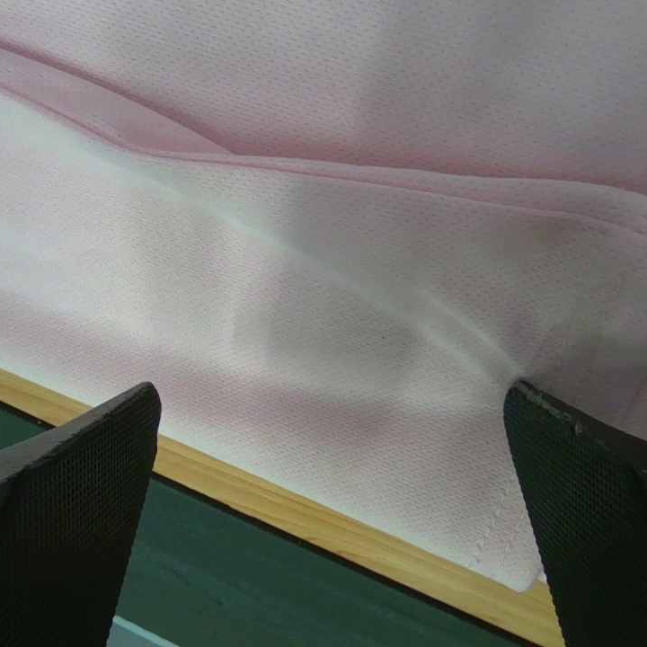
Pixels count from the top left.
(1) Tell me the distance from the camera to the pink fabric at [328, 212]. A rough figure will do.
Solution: 14 cm
